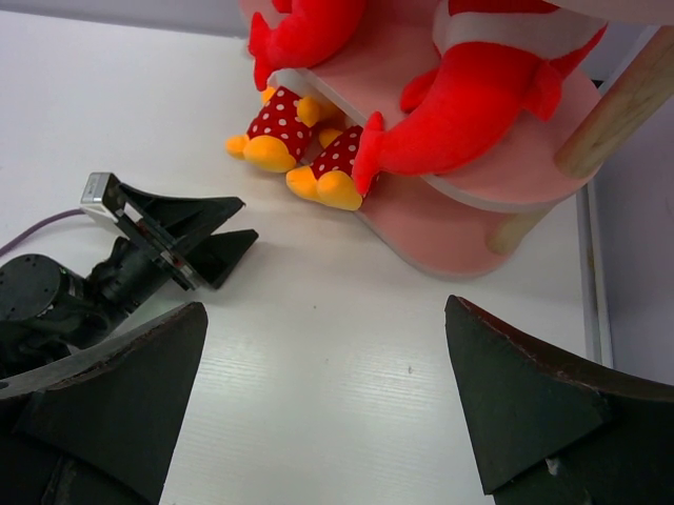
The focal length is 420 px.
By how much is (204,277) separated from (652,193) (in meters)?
0.51

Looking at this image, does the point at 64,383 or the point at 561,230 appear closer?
the point at 64,383

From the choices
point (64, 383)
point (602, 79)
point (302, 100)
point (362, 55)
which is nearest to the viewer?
point (64, 383)

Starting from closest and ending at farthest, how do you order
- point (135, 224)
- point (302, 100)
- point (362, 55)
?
point (362, 55), point (135, 224), point (302, 100)

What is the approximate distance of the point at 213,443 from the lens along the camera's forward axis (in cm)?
42.3

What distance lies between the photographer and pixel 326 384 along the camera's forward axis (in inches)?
17.52

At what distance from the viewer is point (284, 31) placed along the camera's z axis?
0.33 metres

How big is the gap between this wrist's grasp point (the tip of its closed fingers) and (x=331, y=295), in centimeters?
33.4

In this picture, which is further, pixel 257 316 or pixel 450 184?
pixel 257 316

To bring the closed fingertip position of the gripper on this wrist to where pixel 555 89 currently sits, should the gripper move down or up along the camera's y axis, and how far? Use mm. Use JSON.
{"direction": "up", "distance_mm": 122}

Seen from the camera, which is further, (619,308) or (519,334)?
(619,308)

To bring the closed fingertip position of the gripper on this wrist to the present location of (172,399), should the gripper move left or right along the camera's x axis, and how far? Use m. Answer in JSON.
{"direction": "left", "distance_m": 0.043}

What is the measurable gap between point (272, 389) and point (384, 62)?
1.113 ft

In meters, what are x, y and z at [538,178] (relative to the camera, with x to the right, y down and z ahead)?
(0.152, -0.059, 0.315)

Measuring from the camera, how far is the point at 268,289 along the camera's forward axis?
0.48m

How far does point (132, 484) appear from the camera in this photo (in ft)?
0.32

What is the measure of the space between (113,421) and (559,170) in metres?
0.33

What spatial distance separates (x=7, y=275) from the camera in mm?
325

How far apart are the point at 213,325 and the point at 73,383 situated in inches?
15.95

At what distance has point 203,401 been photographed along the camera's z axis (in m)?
0.44

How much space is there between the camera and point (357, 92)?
346 mm

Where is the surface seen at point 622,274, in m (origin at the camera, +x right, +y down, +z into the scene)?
(0.335, 0.022, 0.486)

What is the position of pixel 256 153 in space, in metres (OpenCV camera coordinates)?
(-0.091, -0.113, 0.460)

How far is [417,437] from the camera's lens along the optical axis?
1.396 feet

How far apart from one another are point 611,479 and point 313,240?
455 mm

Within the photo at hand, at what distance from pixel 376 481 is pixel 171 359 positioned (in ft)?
1.19

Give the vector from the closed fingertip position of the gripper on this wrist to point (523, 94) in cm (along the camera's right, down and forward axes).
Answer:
(12.5, -12.4, 11.8)
